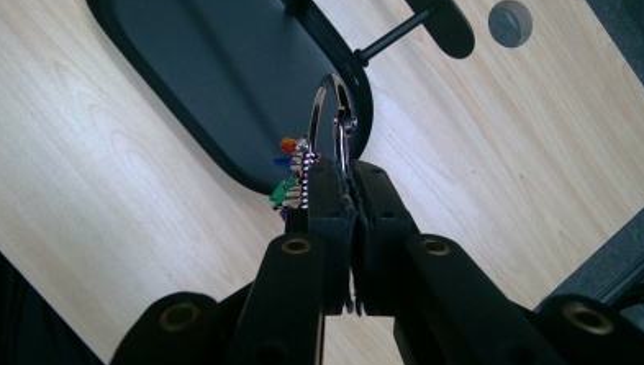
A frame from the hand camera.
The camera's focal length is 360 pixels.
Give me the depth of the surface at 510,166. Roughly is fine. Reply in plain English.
Somewhere near 37 centimeters.
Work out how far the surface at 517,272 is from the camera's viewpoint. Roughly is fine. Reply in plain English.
Around 38 centimeters.
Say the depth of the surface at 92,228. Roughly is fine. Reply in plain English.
It's 32 centimeters away.
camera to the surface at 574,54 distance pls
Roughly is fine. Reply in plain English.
Depth: 38 centimeters.
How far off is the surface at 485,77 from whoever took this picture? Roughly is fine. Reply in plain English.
The depth is 37 centimeters.
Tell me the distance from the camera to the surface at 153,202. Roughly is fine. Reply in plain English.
Roughly 32 centimeters from the viewpoint.
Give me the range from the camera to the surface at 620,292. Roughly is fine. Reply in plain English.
116 centimeters, roughly.
